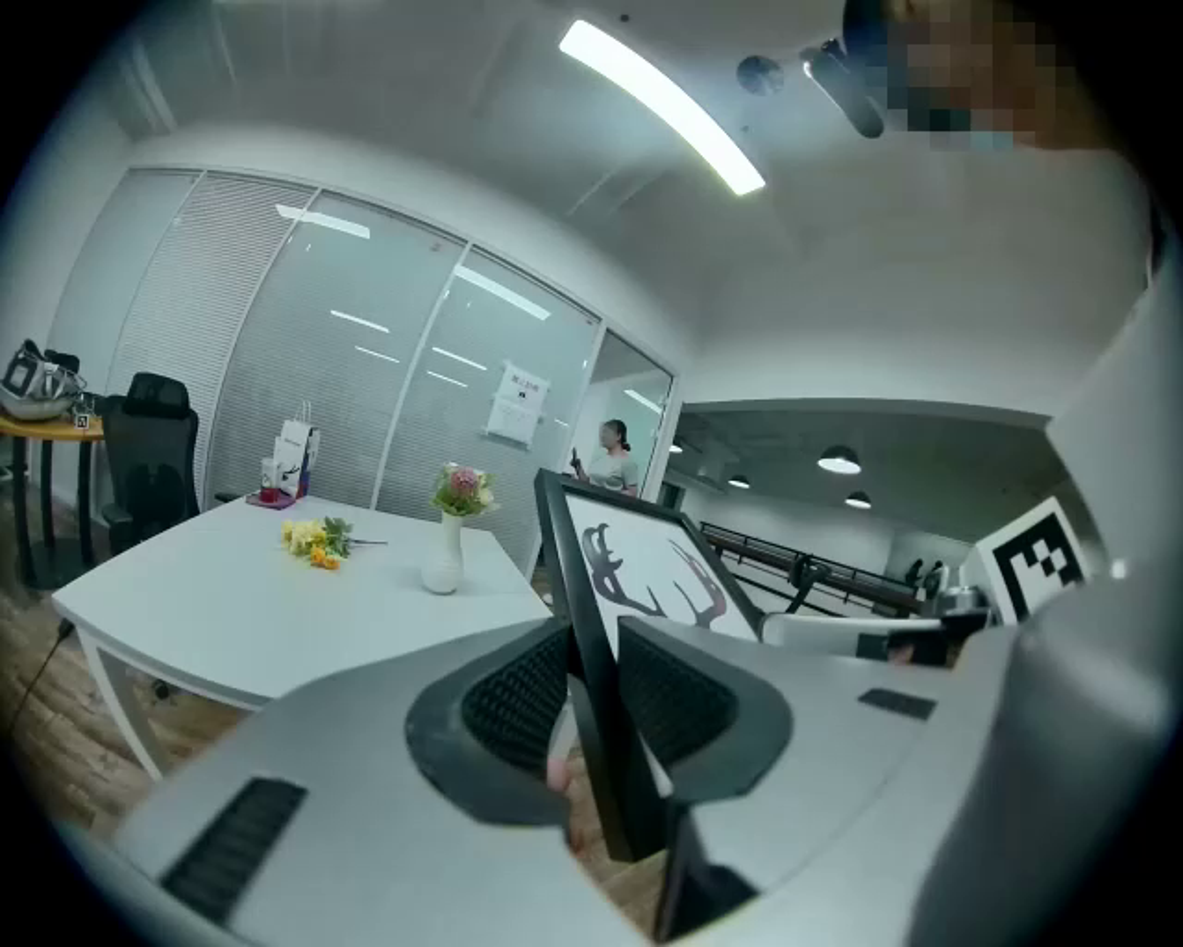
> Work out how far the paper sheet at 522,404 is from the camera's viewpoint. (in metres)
1.838 metres, roughly.
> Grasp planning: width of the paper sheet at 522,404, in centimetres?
Close to 35.1 centimetres.
